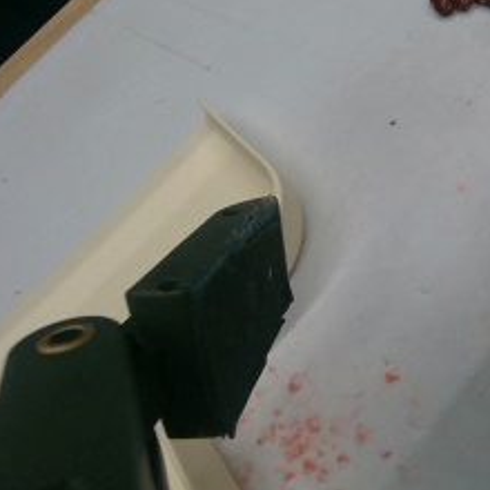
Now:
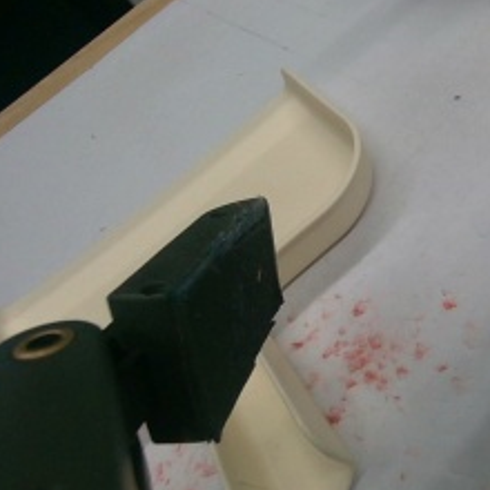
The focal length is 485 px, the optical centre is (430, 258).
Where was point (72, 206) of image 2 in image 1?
out of view
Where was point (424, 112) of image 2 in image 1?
[357, 142]
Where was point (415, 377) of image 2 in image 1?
[357, 465]
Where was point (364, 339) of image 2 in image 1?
[301, 421]
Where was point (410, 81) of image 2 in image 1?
[342, 104]
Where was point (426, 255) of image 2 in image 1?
[365, 316]
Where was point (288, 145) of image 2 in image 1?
[212, 187]
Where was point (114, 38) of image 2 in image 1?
[29, 57]
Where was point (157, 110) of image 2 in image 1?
[72, 146]
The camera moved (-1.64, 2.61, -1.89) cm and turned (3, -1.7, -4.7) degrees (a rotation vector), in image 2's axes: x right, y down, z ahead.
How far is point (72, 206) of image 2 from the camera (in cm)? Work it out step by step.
Match in image 1: out of view, so can't triangulate
Estimated depth ≈ 25.7 cm
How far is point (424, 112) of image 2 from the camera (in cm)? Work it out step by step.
Match in image 1: (357, 142)
Lens distortion: small
With the camera's turn undone = (357, 142) rotated by (-3, 1.7, 4.7) degrees = (381, 164)
Shift in y = 164 - 112 = 52 px
Pixels from centre = 164 - 258 = -94 px
Depth = (focal length × move down - pixels from centre × move ahead) / shift = (485 × 2.61 - (-94) × (-1.89)) / 52 = (1265.85 - 177.66) / 52 = 1088.19 / 52 = 20.9 cm
